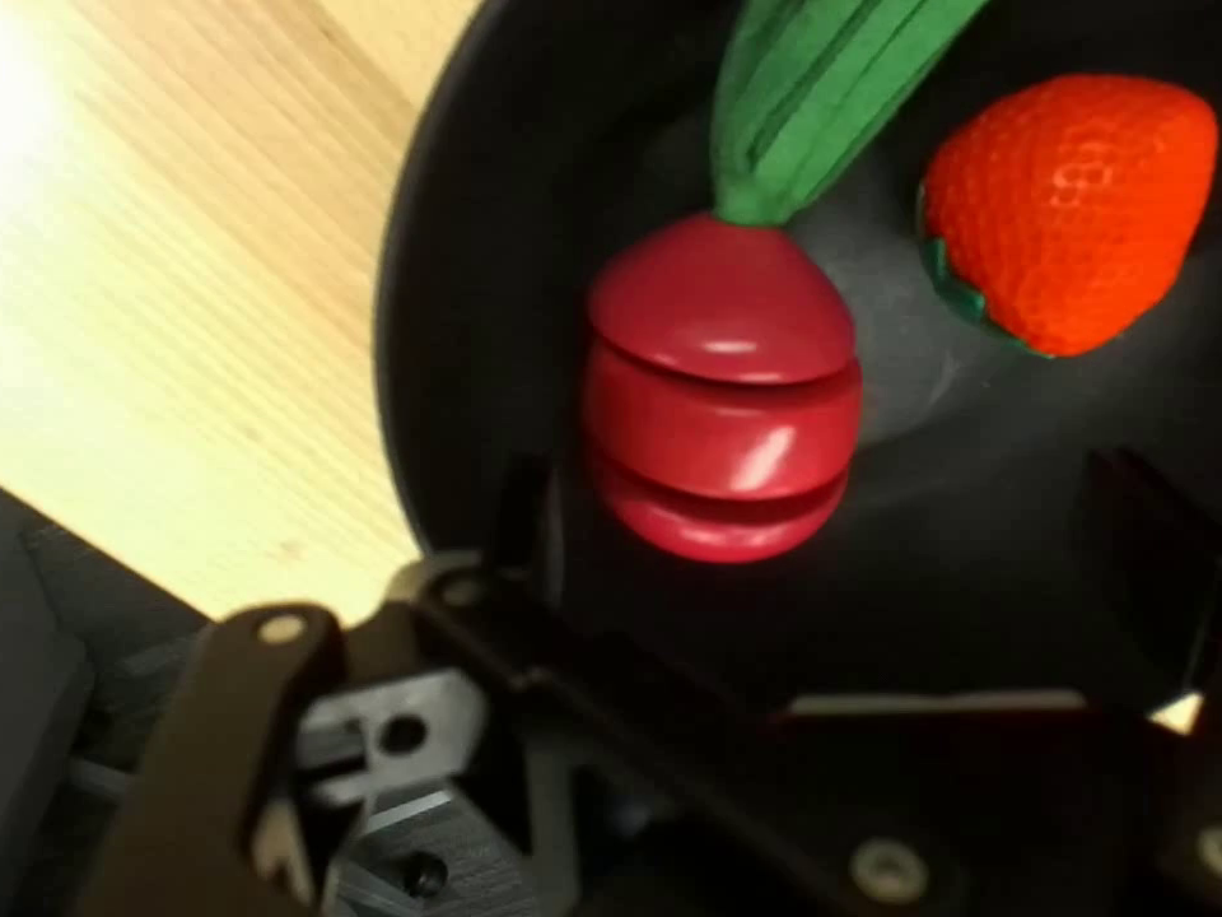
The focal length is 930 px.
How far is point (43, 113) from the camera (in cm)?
16.4
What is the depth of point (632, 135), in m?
0.160
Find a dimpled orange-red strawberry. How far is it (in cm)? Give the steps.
Location: (1067, 182)
Endpoints: (1007, 97), (1162, 296)
Apparent span = sqrt((1162 - 1007)^2 + (296 - 97)^2) = 252 px
Actual span ≈ 4.2 cm
Depth = focal length * actual span / apparent span = 930 * 4.2 / 252 = 15.5 cm
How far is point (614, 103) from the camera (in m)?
0.152
